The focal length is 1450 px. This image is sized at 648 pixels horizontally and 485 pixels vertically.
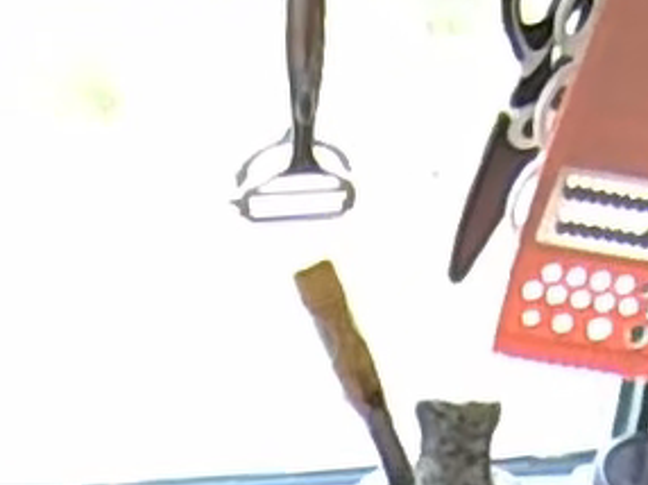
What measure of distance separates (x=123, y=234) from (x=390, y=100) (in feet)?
0.813

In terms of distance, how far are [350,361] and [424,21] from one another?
0.262m

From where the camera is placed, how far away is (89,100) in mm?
1017

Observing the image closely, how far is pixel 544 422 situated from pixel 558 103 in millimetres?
288

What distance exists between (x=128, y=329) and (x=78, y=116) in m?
0.156

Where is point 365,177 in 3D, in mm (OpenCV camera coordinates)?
(26, -40, 907)

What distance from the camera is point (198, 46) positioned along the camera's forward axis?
1030 millimetres

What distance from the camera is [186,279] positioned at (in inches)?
40.76

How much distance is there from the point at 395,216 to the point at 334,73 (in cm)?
9.7

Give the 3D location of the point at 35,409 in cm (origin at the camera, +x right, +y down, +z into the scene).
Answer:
(-19.9, 11.5, 99.6)

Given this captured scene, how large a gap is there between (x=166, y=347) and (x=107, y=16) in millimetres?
238

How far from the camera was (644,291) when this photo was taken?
69.8 centimetres

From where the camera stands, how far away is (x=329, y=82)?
898 mm

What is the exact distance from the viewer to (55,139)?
102.7cm

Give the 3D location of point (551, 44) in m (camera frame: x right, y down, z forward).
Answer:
(0.100, -0.087, 0.644)

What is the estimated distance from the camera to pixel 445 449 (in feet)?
2.329

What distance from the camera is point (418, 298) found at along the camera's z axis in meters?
0.915

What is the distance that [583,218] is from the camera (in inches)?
26.64
